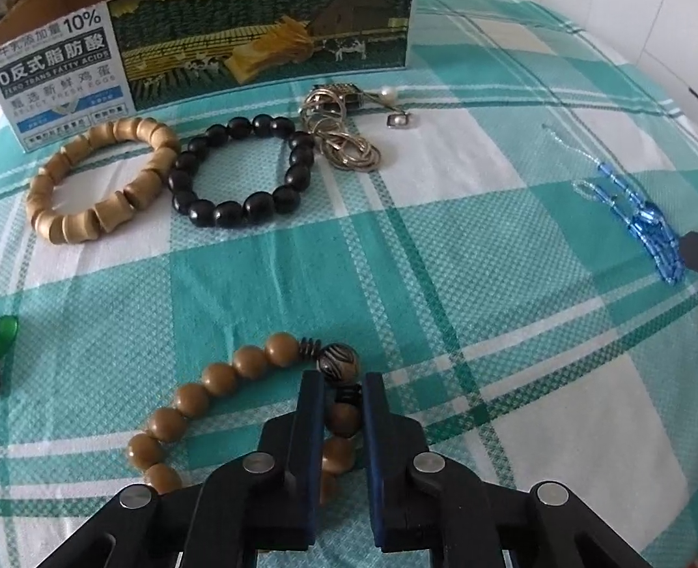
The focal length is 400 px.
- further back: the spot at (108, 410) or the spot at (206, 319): spot at (206, 319)
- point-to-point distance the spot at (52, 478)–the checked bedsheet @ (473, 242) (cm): 18.8
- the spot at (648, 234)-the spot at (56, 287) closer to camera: spot at (56, 287)
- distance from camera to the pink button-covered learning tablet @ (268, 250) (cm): not in this picture
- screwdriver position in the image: not found
